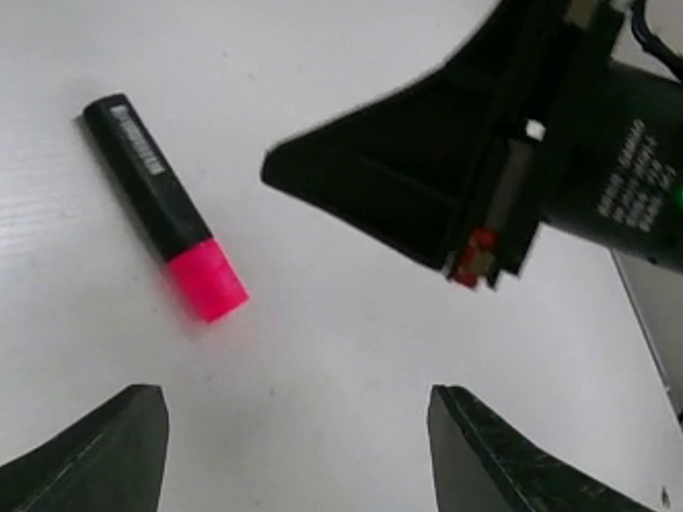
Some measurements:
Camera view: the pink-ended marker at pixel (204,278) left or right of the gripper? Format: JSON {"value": "left"}
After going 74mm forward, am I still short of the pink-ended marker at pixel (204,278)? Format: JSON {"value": true}
